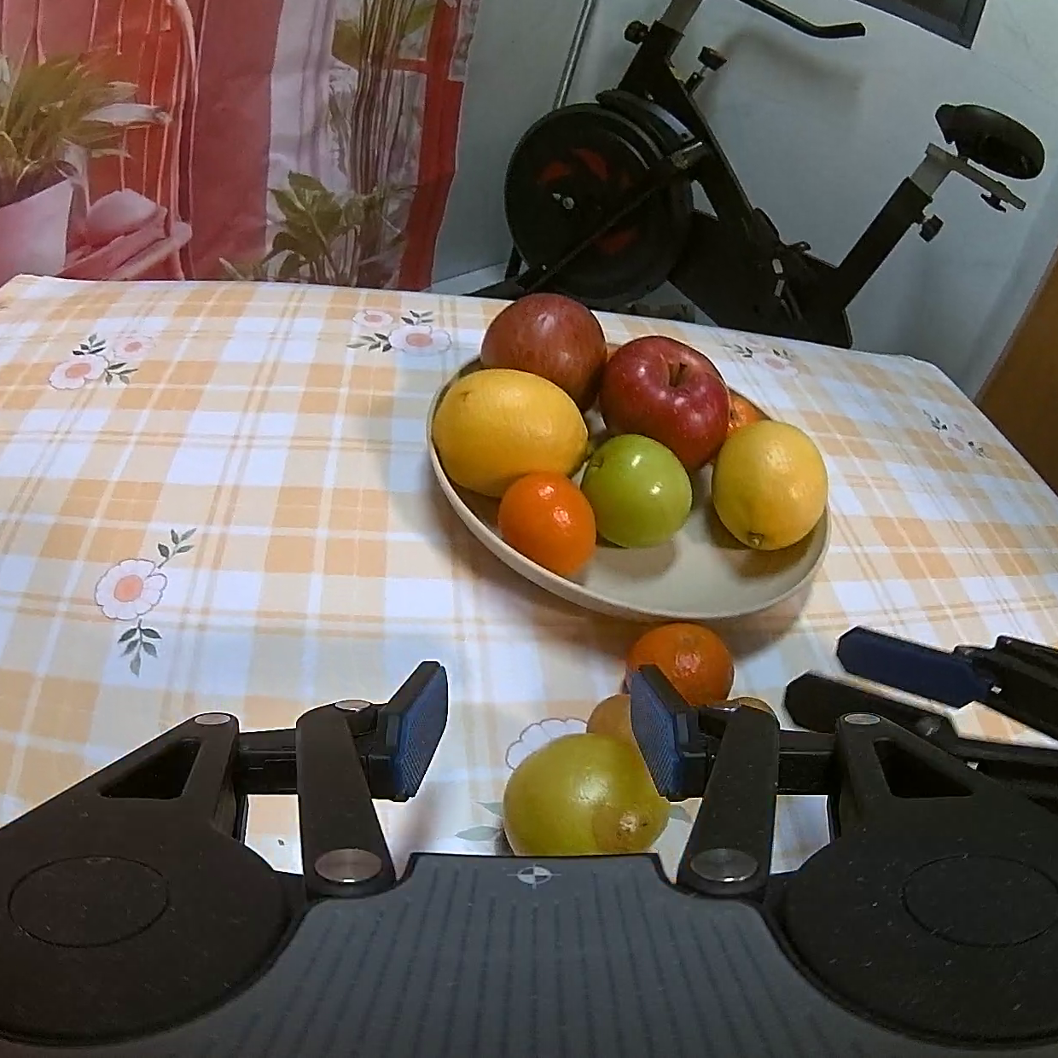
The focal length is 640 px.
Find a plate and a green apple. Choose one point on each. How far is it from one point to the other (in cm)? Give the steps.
Plate: at (698, 578), depth: about 27.0 cm
Green apple: at (636, 485), depth: about 25.0 cm
Difference in the image plane: about 4.9 cm
Depth difference = 27.0 - 25.0 = 2.0 cm
Straight-line distance = sqrt(difference in the image plane^2 + depth difference^2) = sqrt(4.9^2 + 2.0^2) = 5.3 cm
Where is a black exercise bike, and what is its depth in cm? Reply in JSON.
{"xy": [602, 220], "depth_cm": 124.2}
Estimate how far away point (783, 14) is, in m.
0.94
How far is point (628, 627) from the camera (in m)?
0.25
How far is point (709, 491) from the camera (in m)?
0.31
